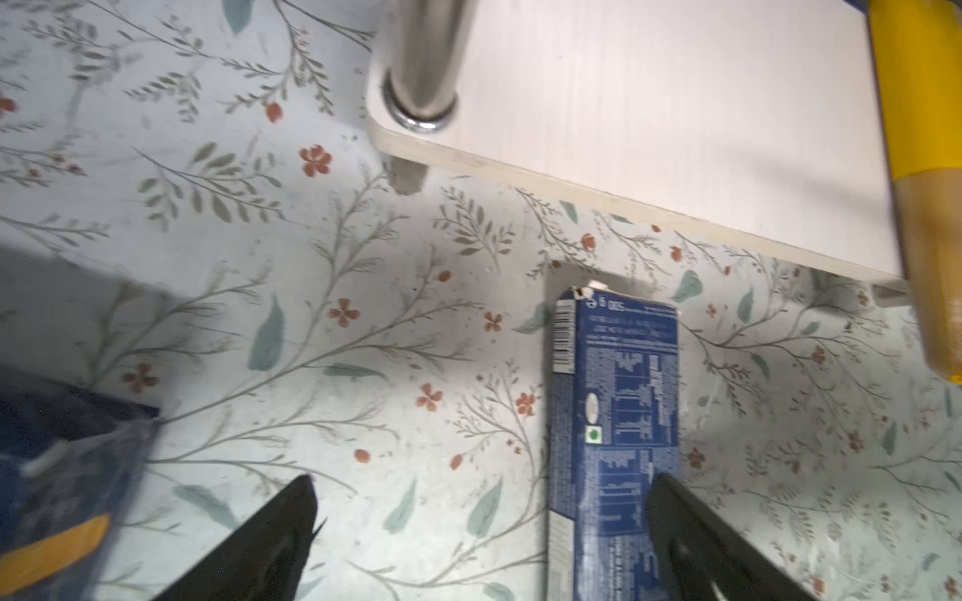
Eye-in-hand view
Q: What's the left-right separation from the fingertips to the narrow blue box at (x=616, y=332)?
A: right by 7.6 centimeters
Q: Determine the axial distance between the fingertips and the narrow blue box at (x=616, y=332).
A: 9.8 centimeters
